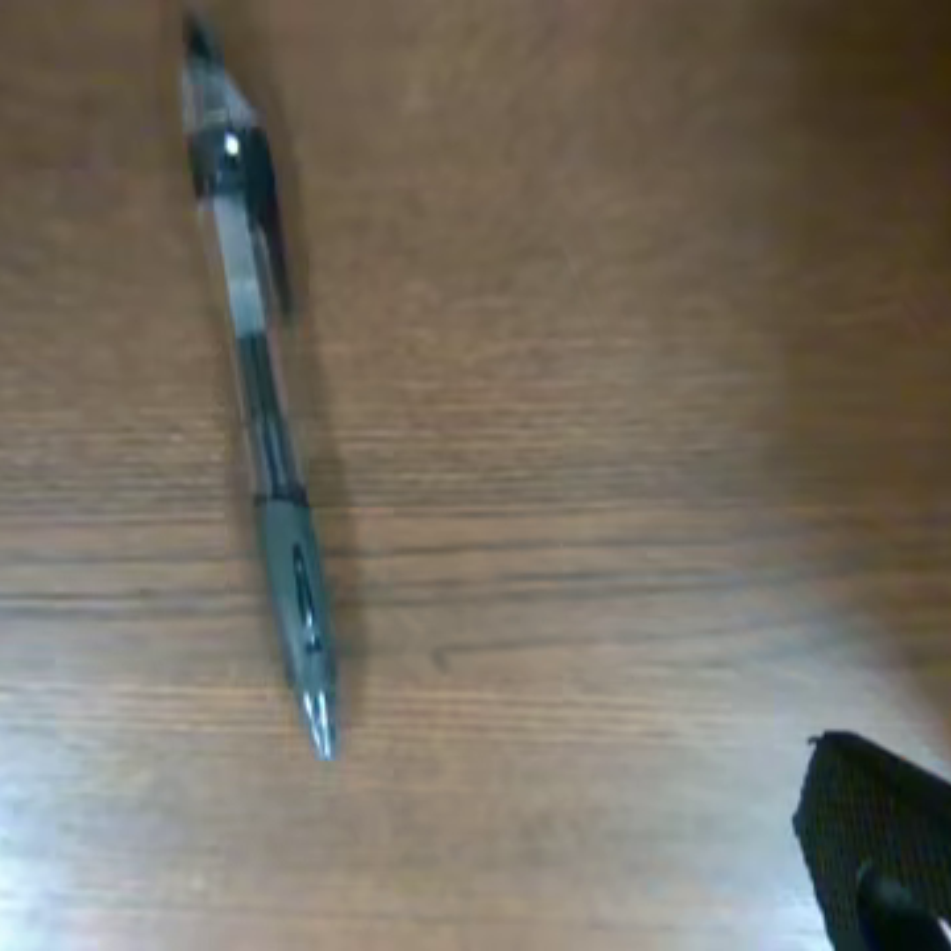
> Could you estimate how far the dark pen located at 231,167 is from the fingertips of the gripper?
About 11.5 centimeters
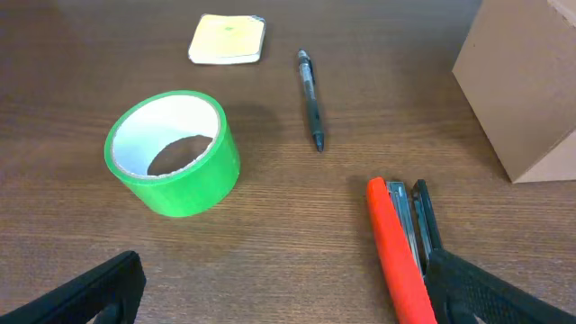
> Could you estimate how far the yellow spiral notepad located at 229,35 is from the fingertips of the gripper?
About 32.2 centimeters
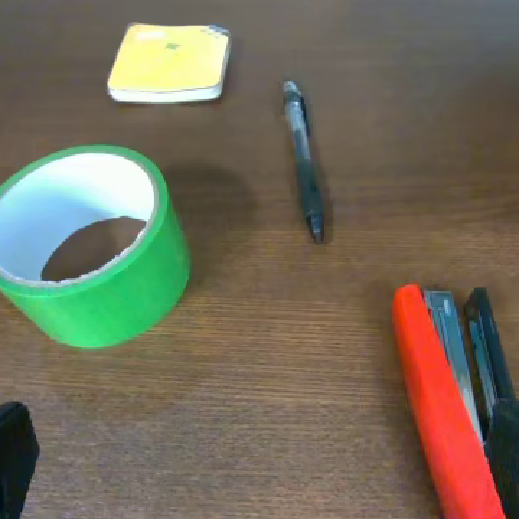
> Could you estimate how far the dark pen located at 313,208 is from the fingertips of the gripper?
About 17.7 centimeters
